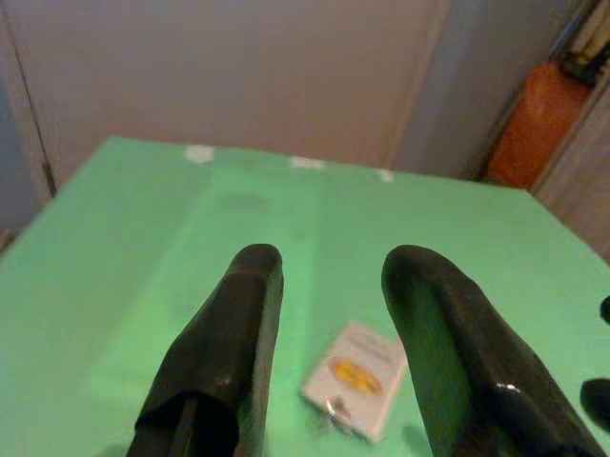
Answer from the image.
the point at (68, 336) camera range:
22.4 cm.
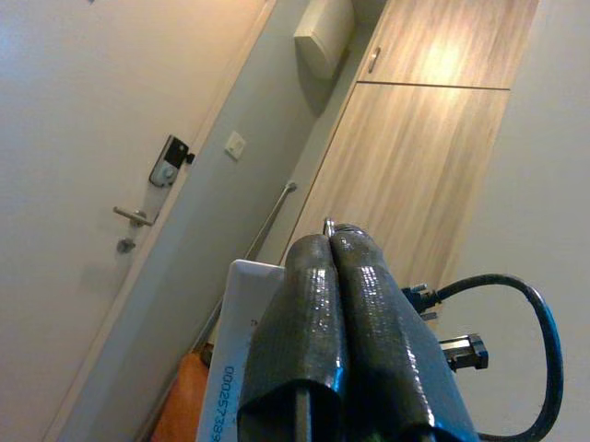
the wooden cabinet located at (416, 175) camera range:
99.6 cm.
